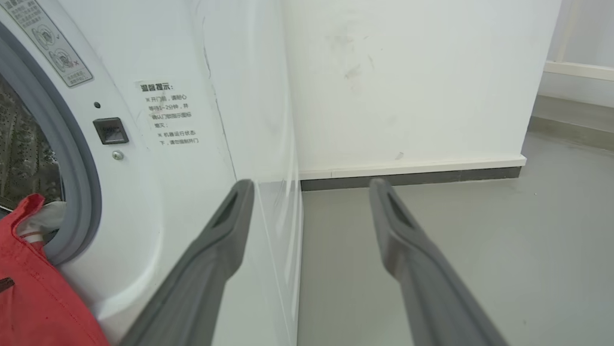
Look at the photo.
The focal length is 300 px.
[request] Say which is more distant from the camera: the garment located at <40, 318> or the dark skirting strip located at <411, 177>.
[reply] the dark skirting strip
[request] Give me the range from the camera to point <582, 120>. A rough figure will do. Spell it out.
[reply] one hundred eleven centimetres
[request] Is point <155, 265> nearer the camera than point <577, 324>, or is it the reverse?
[reply] point <155, 265>
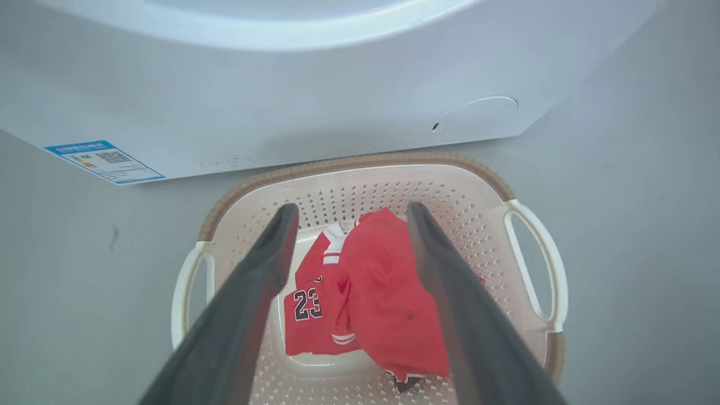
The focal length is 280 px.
[request] Say which is more distant from the camera: the blue label located at <104, 161> or point <281, 34>.
[reply] the blue label located at <104, 161>
[request] Give me the range from the camera to the clothes located at <382, 293>. A rough figure will do. Spell it out.
[reply] twenty-nine centimetres
[request] Is point <504, 41> nearer the camera than the jersey located at <314, 305>, or is it the reverse?
[reply] point <504, 41>
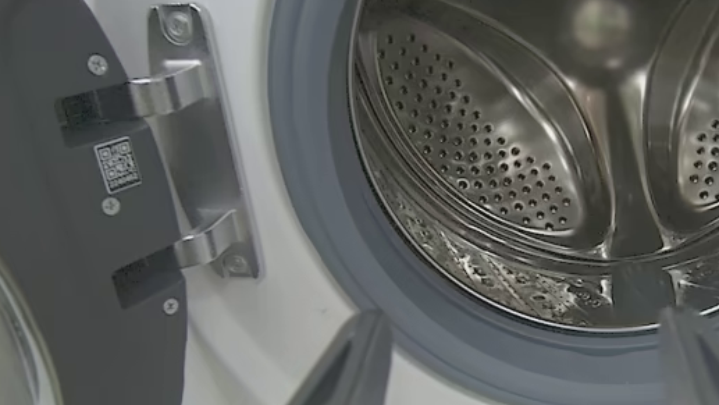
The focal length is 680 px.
[request] Give me the range from the camera to the drum located at <615, 85>. A rough figure will do. Spell it out.
[reply] sixty-six centimetres
[request] Is point <511, 16> nearer the camera than point <377, 227>, or is it the reverse?
[reply] point <377, 227>
